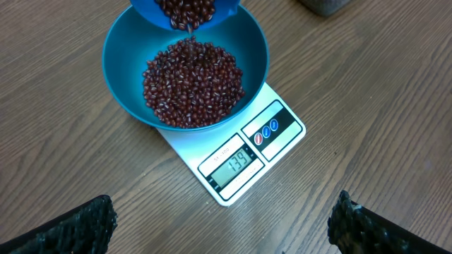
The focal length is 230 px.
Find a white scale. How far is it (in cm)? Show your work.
Location: (229, 152)
Endpoints: (191, 169), (279, 97)
Apparent size = sqrt((279 - 191)^2 + (169 - 97)^2) = 114 px
Physical size: about 15.0 cm
Depth = focal length * physical size / apparent size = 230 * 15.0 / 114 = 30.3 cm
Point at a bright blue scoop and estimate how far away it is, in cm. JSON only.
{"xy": [154, 14], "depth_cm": 19.1}
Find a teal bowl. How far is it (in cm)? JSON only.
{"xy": [137, 39], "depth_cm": 26.9}
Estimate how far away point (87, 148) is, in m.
0.297
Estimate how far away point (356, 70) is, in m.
0.357
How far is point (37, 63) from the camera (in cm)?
32.8
